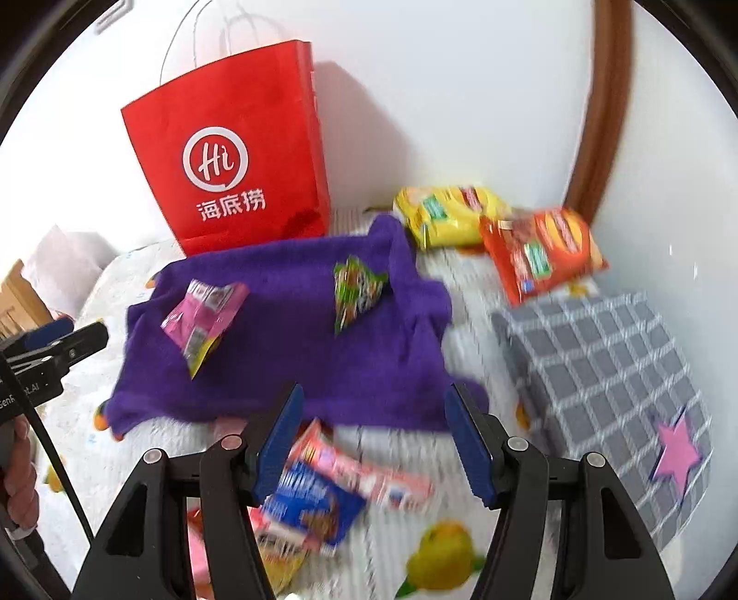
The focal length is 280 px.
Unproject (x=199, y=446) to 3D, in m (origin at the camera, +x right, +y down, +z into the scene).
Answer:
(-0.164, 0.123, 0.209)

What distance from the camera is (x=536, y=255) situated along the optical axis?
294 millimetres

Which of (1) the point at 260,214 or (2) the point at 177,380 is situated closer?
(2) the point at 177,380

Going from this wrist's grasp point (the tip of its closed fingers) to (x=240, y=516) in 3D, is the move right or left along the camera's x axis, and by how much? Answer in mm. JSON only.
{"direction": "left", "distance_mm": 30}

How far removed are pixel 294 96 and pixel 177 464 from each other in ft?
0.999

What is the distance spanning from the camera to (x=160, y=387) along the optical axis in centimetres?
23.0

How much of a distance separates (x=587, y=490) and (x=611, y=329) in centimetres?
29.9

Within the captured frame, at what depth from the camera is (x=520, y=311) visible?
26.6 centimetres

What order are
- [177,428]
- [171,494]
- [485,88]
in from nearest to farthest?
[171,494] → [177,428] → [485,88]

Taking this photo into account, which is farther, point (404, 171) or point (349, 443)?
point (404, 171)

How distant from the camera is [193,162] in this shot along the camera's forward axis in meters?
0.244

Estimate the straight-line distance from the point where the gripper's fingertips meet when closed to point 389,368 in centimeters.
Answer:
12.5

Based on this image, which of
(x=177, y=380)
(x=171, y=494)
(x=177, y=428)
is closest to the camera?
(x=171, y=494)

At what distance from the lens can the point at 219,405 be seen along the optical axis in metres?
0.204

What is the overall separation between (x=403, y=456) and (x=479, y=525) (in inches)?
3.52

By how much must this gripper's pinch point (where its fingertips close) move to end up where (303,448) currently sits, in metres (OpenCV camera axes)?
(-0.058, 0.069, 0.073)

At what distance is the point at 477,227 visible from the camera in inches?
13.81

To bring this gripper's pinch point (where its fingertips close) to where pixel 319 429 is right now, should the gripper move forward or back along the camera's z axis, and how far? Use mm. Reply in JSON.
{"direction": "forward", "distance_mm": 85}

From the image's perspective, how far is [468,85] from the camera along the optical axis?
300 mm

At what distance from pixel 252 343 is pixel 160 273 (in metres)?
0.191

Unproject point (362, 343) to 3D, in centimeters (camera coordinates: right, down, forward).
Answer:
(-1.1, 2.8, 27.5)

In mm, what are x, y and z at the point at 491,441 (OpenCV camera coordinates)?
(35, 38, 74)

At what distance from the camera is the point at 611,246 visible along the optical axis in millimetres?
384

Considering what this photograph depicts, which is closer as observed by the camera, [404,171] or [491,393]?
[491,393]

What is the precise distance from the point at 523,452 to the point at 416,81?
43.5cm

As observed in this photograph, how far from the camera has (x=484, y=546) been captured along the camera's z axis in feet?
0.510
